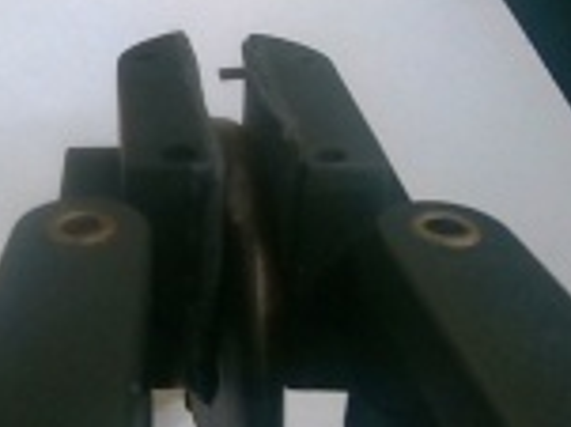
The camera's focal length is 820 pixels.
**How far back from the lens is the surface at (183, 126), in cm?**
9.5

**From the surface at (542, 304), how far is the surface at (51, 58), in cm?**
30.7

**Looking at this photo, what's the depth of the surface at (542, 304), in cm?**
7.3

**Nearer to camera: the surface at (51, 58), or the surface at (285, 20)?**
surface at (51, 58)

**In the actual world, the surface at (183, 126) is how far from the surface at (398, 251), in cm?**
3.1

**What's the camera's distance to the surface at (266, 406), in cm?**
9.0

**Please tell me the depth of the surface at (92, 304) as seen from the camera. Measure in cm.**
6.9

